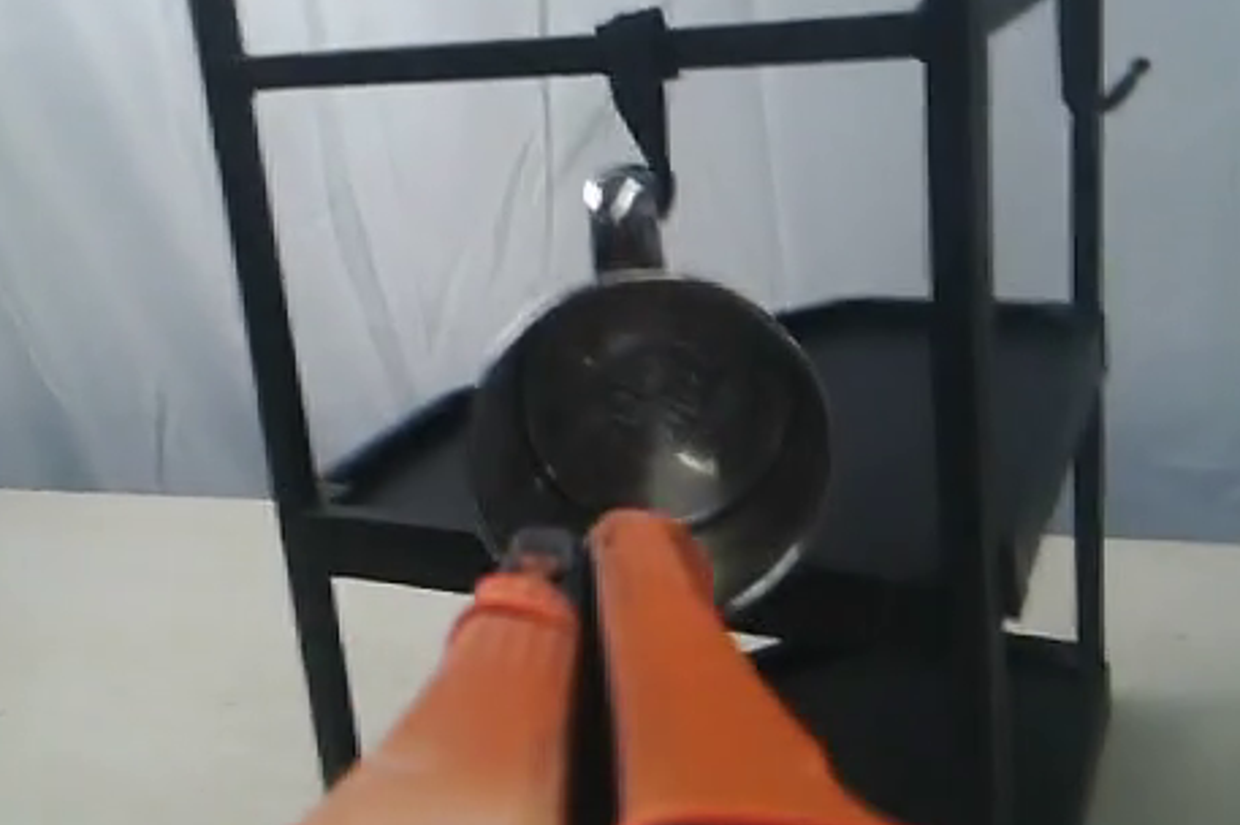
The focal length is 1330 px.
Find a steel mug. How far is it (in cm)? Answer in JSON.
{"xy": [657, 419], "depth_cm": 33.2}
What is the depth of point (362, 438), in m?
0.96
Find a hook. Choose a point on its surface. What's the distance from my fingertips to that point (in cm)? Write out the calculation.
Where the fingertips would meet: at (594, 625), depth ~ 12.0 cm
Hook: at (633, 82), depth ~ 32.4 cm
Forward = object depth - fingertip depth = 32.4 - 12.0 = 20.4 cm
Right of the fingertips ~ 0.8 cm
Down from the fingertips ~ -7.7 cm
Total distance = sqrt(forward**2 + right**2 + down**2) = sqrt(20.4**2 + 0.8**2 + (-7.7)**2) = 21.8 cm
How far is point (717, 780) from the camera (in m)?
0.08
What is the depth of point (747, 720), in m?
0.08
